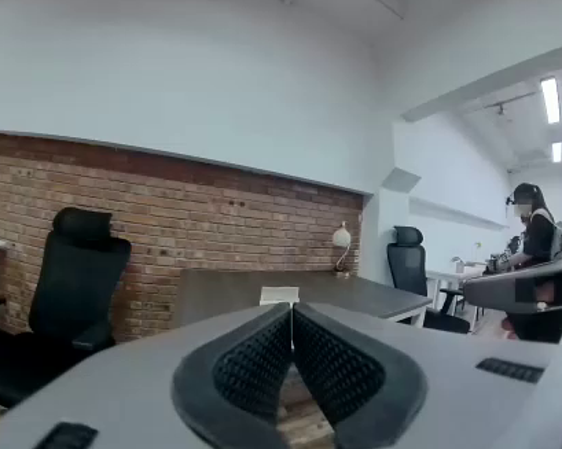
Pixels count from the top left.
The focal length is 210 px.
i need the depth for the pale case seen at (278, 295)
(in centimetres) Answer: Looks like 89.0 cm.
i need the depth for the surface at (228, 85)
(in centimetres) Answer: Looks like 114.3 cm.
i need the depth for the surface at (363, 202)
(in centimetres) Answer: Looks like 176.2 cm.
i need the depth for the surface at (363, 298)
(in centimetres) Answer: Looks like 98.4 cm.
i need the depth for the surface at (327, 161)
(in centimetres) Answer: Looks like 144.3 cm.
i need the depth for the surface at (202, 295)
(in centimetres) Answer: Looks like 84.4 cm.
